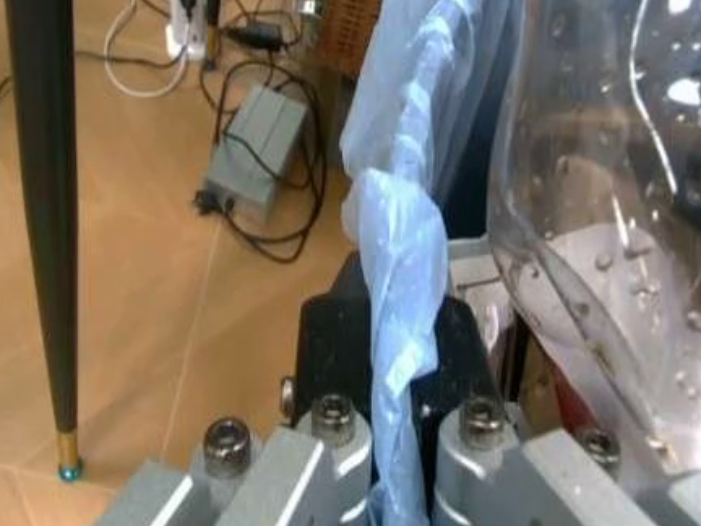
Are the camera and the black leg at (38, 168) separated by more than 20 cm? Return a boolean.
True
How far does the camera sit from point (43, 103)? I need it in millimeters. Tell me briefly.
The distance between the lens and point (43, 103) is 413 mm.
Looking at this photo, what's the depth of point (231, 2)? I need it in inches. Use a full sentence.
Seen from the camera, point (231, 2) lies at a depth of 54.2 in.
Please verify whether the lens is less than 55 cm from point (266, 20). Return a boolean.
False
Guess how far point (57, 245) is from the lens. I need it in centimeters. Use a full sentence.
The estimated depth of point (57, 245) from the camera is 50.5 cm.
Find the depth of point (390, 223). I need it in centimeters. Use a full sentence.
From the viewpoint of this photo, point (390, 223) is 9.7 cm away.
